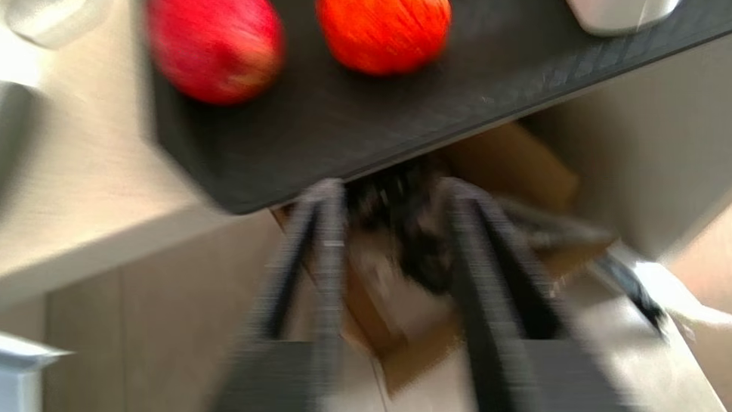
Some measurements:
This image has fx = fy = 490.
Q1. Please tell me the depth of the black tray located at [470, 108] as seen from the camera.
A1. About 34.0 centimeters

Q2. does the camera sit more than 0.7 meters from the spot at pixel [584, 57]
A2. No

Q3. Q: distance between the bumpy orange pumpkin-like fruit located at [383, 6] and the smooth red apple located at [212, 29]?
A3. About 11.4 centimeters

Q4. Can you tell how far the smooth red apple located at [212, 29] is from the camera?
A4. About 31.9 centimeters

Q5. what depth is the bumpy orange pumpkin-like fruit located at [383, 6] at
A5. About 32.5 centimeters

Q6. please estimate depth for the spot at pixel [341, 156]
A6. About 33.6 centimeters

